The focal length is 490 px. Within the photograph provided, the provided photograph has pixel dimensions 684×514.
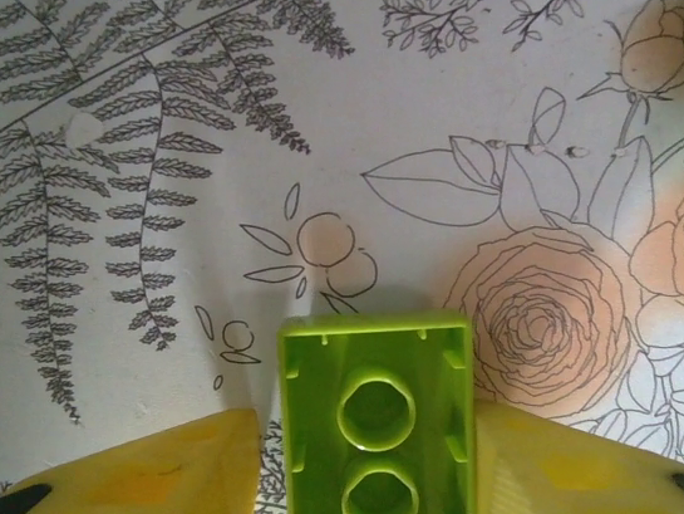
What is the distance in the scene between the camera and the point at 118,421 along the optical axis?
9.5 centimetres

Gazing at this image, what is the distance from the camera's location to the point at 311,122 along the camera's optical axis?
0.089 meters

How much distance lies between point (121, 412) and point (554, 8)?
0.364ft

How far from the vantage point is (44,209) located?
9.1 centimetres

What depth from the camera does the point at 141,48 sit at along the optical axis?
0.088m

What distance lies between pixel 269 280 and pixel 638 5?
3.35 inches

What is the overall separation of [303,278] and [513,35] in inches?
2.33

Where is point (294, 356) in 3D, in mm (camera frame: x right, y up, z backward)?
(-8, -17, -86)

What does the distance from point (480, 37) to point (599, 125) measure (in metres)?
0.028

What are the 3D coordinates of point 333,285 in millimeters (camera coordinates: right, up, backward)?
(-2, -5, -92)

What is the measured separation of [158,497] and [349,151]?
0.209 feet

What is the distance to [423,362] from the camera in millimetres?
87

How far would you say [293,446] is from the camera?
0.279 ft

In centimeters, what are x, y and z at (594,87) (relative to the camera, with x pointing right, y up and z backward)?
(4.7, 3.1, -8.9)

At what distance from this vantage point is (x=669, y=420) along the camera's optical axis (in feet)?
0.312

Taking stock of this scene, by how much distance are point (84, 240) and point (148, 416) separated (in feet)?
0.116

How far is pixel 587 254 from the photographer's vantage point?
9.2 centimetres

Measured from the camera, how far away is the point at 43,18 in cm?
8.7
